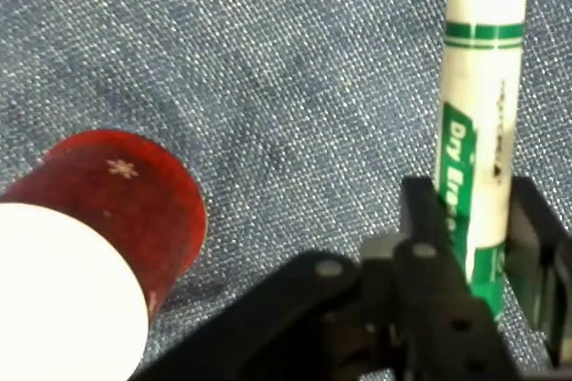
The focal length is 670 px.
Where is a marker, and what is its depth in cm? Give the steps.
Position in the image: (490, 111)
Edges: (443, 60), (520, 66)
Size in the image = sqrt((520 - 443)^2 + (66 - 60)^2) = 77 px
True size: about 1.7 cm
Depth = focal length * true size / size in the image = 670 * 1.7 / 77 = 14.8 cm
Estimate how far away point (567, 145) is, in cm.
32.0
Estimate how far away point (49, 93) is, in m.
0.320
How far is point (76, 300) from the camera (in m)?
0.253
